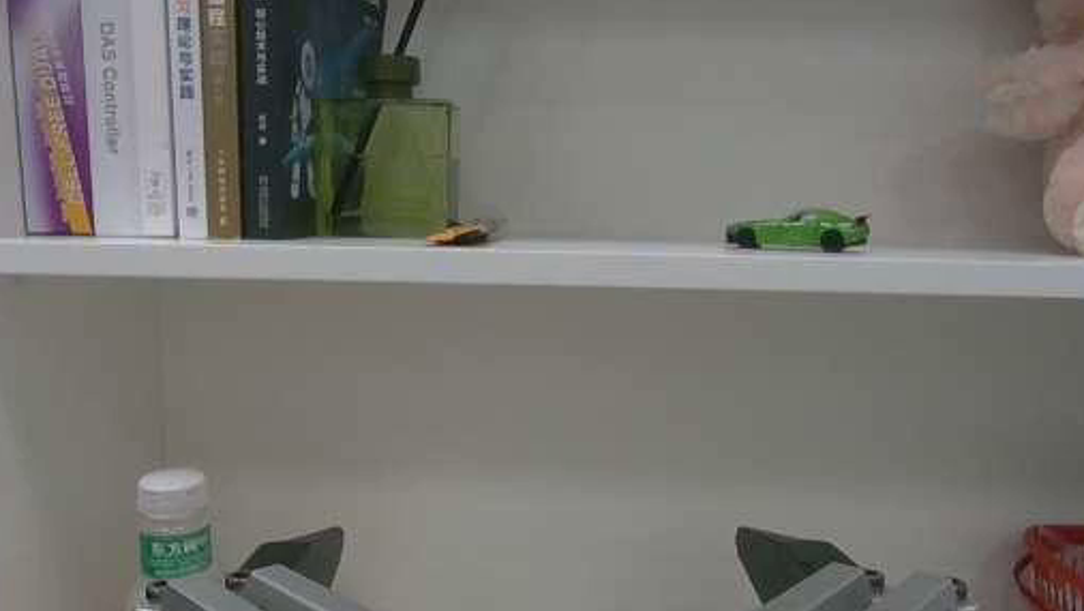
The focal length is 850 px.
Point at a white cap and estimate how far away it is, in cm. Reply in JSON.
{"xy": [174, 494], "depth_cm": 49.6}
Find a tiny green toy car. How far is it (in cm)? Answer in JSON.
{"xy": [810, 230], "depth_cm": 49.3}
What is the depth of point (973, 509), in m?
0.71
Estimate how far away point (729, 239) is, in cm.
52.1
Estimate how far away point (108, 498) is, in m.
0.62
